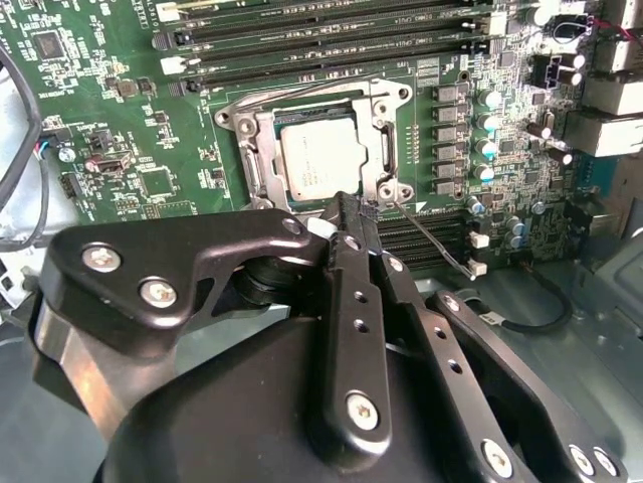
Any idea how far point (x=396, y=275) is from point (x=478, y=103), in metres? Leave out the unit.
0.137

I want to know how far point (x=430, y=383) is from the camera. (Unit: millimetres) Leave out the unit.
82

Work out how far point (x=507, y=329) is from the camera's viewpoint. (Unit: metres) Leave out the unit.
0.220

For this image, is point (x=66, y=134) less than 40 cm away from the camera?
Yep.

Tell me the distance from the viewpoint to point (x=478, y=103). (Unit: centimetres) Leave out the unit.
20.9

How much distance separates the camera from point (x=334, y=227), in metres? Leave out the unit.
0.136

